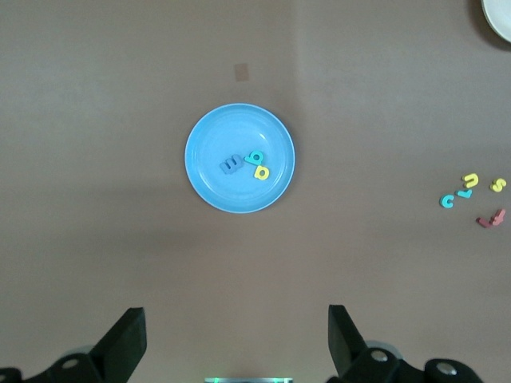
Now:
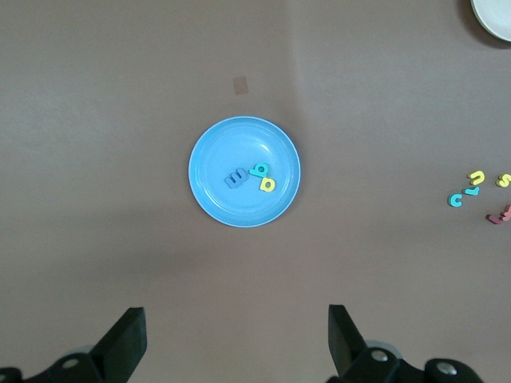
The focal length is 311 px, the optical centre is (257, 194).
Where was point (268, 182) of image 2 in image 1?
[263, 170]
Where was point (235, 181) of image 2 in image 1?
[230, 167]
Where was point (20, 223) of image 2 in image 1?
[20, 194]
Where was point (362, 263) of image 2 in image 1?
[349, 256]
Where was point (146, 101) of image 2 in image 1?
[147, 82]
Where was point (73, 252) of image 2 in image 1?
[70, 225]
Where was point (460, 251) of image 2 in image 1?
[447, 252]
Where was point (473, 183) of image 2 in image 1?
[467, 185]
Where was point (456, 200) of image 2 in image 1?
[447, 201]
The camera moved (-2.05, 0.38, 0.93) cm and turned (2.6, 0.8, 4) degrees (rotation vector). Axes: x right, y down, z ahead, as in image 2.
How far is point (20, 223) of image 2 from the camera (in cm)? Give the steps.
Match in image 1: (20, 194)
Lens distortion: small
With the camera's turn undone = (20, 194) rotated by (-2.6, -0.8, -4) degrees = (14, 225)
Disparity in x = 14 - 20 = -6 px, too small to triangulate
Depth by eye ≈ 57.9 cm
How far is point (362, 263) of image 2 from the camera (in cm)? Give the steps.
Match in image 1: (349, 256)
Lens distortion: small
With the camera's turn undone = (349, 256) rotated by (-2.6, -0.8, -4) degrees = (350, 264)
Disparity in x = 350 - 362 = -12 px
Pixels from centre = 350 - 257 = 93 px
Depth = (focal length * move right - pixels from centre * move ahead) / disparity = (311 * (-2.05) - 93 * 0.93) / (-12) = (-637.55 - 86.49) / (-12) = -724.04 / (-12) = 60.3 cm
